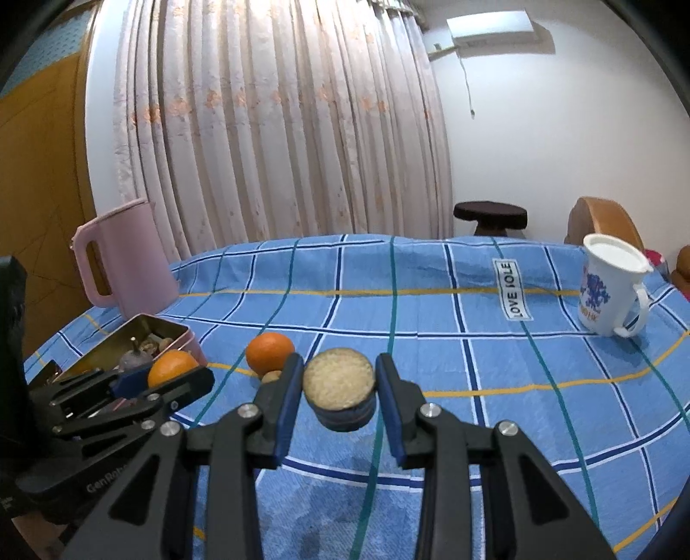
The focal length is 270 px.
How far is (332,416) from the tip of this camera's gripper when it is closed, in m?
0.029

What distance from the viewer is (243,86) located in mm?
885

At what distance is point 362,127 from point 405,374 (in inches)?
63.90

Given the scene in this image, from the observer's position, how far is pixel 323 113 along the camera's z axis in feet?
3.818

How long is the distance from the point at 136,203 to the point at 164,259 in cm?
13.1

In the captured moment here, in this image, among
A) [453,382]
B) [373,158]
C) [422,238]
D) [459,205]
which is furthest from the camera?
[422,238]

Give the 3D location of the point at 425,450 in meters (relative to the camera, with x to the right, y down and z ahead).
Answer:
(0.025, 0.045, 0.063)

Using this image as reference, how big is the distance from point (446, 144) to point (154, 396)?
261.9 cm

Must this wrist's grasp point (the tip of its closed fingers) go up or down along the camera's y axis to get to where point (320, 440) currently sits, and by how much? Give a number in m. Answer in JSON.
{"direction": "down", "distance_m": 0.068}

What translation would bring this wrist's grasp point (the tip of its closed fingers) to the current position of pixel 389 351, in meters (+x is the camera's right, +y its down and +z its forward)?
(0.049, 0.018, 0.116)

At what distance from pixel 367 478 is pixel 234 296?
0.344 metres

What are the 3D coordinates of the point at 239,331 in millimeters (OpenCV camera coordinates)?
(-125, 47, 317)

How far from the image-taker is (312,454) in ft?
0.523

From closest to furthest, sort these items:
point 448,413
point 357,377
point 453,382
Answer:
point 448,413, point 357,377, point 453,382

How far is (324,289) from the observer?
0.369 m

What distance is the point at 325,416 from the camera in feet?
0.348

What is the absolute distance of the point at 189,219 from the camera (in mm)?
953

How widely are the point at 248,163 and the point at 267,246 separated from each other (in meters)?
0.870

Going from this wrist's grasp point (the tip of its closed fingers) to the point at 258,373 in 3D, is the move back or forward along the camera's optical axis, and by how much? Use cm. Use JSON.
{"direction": "forward", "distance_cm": 10.0}

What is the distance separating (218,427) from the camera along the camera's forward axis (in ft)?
0.216

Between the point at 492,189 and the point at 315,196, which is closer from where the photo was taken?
the point at 315,196

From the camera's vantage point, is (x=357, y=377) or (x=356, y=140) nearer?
(x=357, y=377)

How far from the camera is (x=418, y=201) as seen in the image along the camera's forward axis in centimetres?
197.6

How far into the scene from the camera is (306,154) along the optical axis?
1.232 meters

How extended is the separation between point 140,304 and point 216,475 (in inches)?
18.93

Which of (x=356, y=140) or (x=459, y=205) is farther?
(x=459, y=205)

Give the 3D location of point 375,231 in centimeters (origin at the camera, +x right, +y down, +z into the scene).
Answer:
(25.7, -42.3, 171.2)
